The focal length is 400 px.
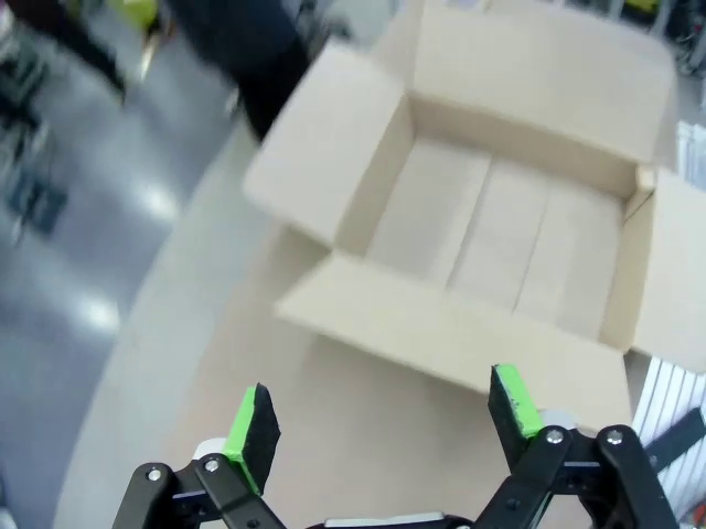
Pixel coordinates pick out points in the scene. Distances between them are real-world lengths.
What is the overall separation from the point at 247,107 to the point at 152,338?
107.4 centimetres

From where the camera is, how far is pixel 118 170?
6.683ft

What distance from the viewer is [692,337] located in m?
0.325

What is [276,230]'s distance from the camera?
598 mm

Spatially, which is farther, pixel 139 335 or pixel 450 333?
pixel 139 335

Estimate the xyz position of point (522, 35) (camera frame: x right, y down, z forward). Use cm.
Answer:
(21.3, -29.0, 40.4)

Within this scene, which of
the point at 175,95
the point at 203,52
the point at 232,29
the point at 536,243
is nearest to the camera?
the point at 536,243

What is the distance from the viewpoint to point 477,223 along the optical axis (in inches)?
20.99

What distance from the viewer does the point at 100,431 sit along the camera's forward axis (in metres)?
1.522

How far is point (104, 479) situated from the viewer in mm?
1431

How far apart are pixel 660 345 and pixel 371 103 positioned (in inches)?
17.68

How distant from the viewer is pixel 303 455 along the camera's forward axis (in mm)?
481

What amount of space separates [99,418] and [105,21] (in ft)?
11.777

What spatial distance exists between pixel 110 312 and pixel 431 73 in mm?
1852

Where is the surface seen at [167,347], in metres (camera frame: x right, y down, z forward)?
(-0.796, 0.340, 1.586)

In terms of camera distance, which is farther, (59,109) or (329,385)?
(59,109)

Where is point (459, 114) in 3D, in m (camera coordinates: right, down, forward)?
(0.149, -0.214, 0.508)

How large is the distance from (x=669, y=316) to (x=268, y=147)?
0.491m

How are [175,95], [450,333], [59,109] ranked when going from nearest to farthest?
[450,333] < [175,95] < [59,109]

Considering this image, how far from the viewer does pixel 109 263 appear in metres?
1.822

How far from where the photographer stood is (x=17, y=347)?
183.0cm

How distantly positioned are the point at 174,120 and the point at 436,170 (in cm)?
199.5

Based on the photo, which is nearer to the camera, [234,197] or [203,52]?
[203,52]
